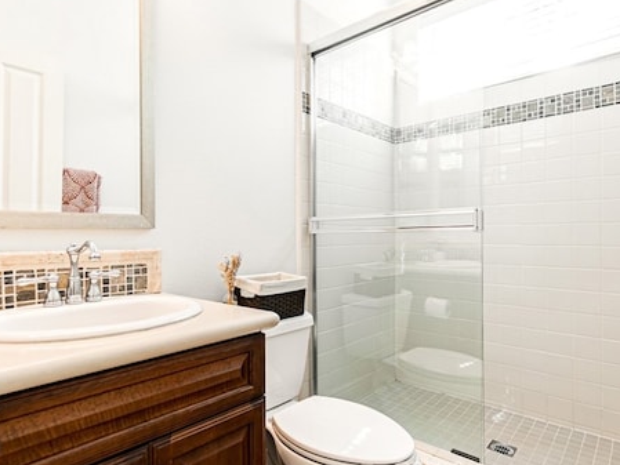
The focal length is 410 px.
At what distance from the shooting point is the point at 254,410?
100 centimetres

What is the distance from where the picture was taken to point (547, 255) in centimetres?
221

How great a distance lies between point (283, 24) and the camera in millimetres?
1936

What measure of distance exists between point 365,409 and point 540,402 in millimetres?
1337

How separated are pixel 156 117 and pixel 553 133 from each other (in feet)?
6.39

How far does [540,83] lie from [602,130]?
0.39 m

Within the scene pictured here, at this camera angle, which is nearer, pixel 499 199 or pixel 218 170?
pixel 218 170

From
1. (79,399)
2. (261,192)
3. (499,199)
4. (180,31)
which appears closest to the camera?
(79,399)

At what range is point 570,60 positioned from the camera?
2.14m

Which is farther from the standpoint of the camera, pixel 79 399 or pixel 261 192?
pixel 261 192

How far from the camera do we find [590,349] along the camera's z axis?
210 centimetres

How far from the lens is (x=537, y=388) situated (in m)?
2.22

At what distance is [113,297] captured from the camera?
125 cm

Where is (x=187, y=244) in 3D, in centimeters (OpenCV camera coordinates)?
(-45, 5, 151)

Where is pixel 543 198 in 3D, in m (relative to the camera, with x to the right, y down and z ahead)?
(1.21, -0.18, 2.22)

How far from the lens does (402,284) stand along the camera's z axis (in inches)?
77.5

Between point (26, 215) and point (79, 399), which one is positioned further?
point (26, 215)

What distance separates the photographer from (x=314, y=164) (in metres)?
2.08

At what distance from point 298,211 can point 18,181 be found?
3.84 feet

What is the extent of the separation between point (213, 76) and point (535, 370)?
7.05ft

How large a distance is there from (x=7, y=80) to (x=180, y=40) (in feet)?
1.97

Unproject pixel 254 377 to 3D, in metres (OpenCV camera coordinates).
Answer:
(-0.14, 0.35, 1.00)

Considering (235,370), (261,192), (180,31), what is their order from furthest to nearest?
(261,192), (180,31), (235,370)
